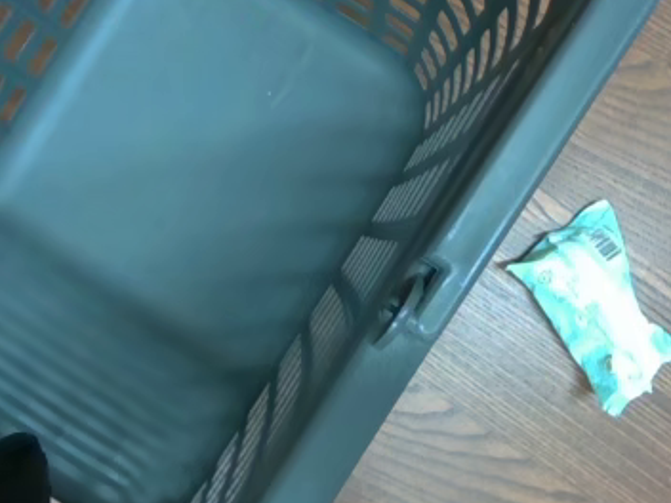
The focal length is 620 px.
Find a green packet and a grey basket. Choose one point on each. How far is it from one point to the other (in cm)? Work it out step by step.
Green packet: at (572, 269), depth: about 43.8 cm
Grey basket: at (250, 98), depth: about 41.8 cm
Offset across the image: about 25.3 cm
Depth offset = 43.8 - 41.8 = 2.0 cm
Straight-line distance = sqrt(offset across the image^2 + depth offset^2) = sqrt(25.3^2 + 2.0^2) = 25.4 cm
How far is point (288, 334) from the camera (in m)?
0.416
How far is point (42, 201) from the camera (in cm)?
41.7
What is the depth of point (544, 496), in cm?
43.5
